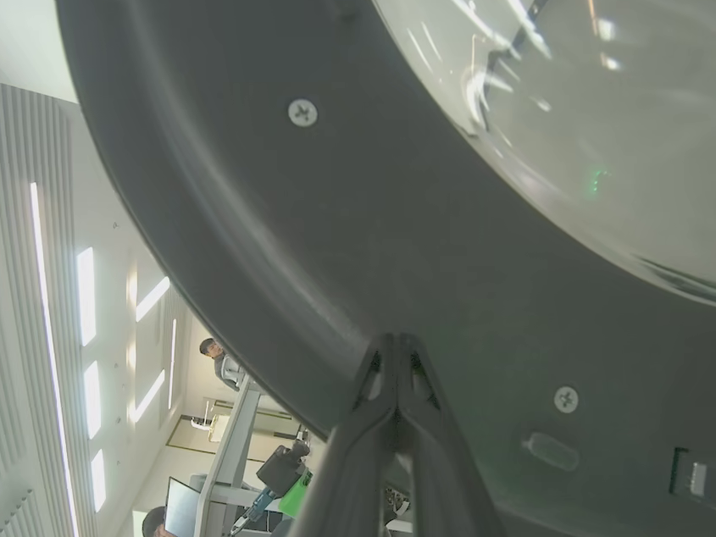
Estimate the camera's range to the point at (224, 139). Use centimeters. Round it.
Approx. 11 centimeters
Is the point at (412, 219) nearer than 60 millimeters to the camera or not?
No
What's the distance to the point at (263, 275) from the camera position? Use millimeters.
Approx. 105 millimeters
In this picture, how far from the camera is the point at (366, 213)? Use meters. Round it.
Approx. 0.12 meters
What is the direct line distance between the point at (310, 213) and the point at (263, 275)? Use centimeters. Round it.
Approx. 2 centimeters
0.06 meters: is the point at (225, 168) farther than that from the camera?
Yes
